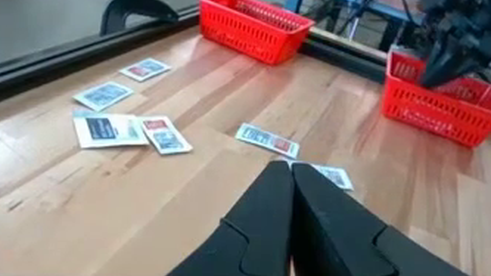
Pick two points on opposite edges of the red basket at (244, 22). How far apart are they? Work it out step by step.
Real span ≈ 15.0 cm
Edges: (199, 5), (297, 45)
Span in the image = √((297 − 199)² + (45 − 5)²) = 106 px
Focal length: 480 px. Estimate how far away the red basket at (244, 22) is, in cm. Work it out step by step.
Distance from the camera = focal length × real span / span in the image = 480 × 15.0 / 106 = 67.9 cm
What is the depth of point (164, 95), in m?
0.502
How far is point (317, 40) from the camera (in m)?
0.777
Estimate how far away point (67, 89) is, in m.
0.461
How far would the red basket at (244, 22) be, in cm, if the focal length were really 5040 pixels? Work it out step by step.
Distance from the camera = focal length × real span / span in the image = 5040 × 15.0 / 106 = 713.2 cm
